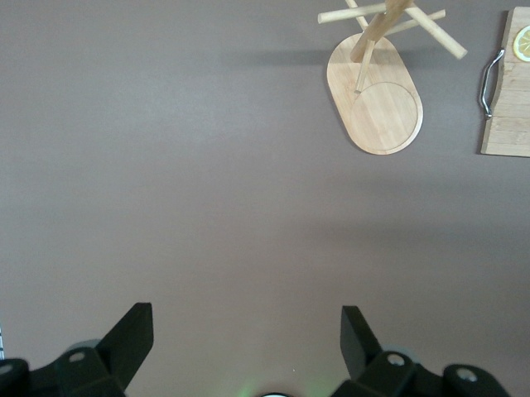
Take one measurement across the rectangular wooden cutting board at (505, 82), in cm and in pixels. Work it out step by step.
Actual span ≈ 21.0 cm
Edge pixels: (505, 29), (505, 155)
Span in pixels = 155 - 29 = 126 px
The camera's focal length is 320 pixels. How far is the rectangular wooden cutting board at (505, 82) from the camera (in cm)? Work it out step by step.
Distance = focal length · actual span / span in pixels = 320 · 21.0 / 126 = 53.3 cm
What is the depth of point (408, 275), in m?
0.640
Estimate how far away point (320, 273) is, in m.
0.655
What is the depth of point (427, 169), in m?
0.598
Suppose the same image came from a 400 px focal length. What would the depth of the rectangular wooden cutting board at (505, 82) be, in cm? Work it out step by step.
Distance = focal length · actual span / span in pixels = 400 · 21.0 / 126 = 66.7 cm
